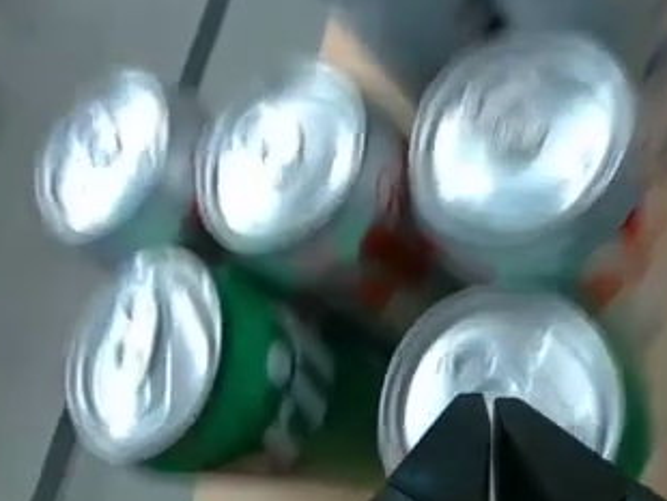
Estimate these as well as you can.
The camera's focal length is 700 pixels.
### Can I get the width of the green Sprite can at column 196, row 362? Reply in plain English.
About 7.4 cm, judging by the image.

### What is the depth value of the silver-topped can at column 302, row 158? Reply in plain English.
It's 19.0 cm away.

### distance the silver-topped can at column 302, row 158 and the silver can at column 115, row 160
Reply in plain English.
Roughly 6.8 cm in a straight line.

### Can you tell me whether the green Sprite can at column 196, row 362 or the silver can at column 115, row 160 is closer to the camera? Reply in plain English.
The closer one is the green Sprite can.

